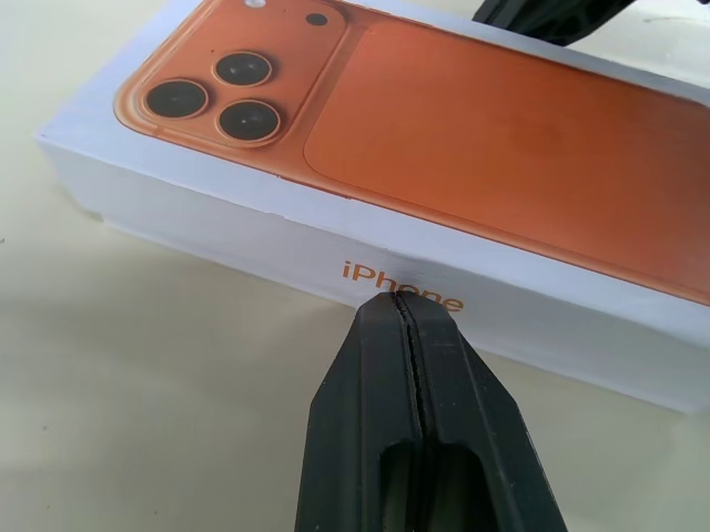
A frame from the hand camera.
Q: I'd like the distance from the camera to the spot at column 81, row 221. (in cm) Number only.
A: 11.7
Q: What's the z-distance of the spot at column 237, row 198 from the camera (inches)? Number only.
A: 3.5
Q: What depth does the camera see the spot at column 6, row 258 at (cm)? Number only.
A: 10.9
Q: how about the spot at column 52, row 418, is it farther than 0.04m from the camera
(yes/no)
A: Yes.
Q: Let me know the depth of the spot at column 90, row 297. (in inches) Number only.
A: 4.2
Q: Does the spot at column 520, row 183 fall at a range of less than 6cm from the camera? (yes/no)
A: No.
